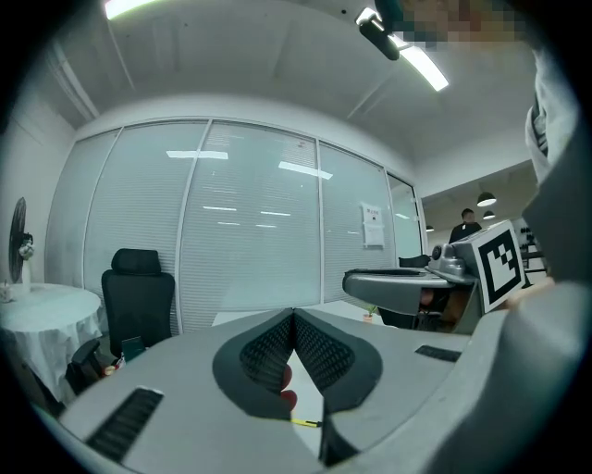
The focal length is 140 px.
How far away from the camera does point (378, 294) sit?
4.62 inches

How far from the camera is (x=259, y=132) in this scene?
3.686 feet

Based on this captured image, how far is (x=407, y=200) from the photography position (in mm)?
1935

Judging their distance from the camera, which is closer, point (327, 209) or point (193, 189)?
point (193, 189)

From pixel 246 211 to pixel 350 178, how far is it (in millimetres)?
1144

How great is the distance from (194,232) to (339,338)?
1106 millimetres

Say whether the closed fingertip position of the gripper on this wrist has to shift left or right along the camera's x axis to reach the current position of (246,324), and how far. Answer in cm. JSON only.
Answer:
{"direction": "left", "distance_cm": 4.1}

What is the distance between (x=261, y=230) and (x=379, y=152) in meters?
2.106

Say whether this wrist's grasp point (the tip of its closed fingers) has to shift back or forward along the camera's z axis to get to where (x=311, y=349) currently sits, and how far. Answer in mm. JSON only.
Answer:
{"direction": "back", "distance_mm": 33}

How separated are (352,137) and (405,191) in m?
1.281

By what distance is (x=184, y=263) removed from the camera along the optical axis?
2.691ft

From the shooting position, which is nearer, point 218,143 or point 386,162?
point 218,143

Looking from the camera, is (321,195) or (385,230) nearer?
(321,195)

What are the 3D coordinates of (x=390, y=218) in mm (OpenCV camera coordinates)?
(1213, -243, 1595)

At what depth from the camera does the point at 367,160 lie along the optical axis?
158.5 cm

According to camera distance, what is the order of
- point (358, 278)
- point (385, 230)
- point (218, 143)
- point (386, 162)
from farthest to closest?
point (386, 162) → point (385, 230) → point (218, 143) → point (358, 278)

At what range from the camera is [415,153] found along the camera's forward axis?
2.089m

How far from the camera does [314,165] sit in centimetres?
126.8

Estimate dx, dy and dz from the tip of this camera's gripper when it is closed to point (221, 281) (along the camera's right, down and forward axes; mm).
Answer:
(-536, 264, 780)

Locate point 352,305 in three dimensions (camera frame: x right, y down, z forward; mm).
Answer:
(449, 554, 1007)

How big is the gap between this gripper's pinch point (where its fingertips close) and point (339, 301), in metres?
1.213

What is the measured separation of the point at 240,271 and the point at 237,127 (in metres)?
1.298

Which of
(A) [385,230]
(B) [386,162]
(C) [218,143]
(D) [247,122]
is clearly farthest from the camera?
(B) [386,162]

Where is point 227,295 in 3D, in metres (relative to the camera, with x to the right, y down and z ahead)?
(-0.492, 0.418, 0.887)

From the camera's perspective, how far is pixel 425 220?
2.224m

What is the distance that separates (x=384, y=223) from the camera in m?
1.530

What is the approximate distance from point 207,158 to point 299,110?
122.3cm
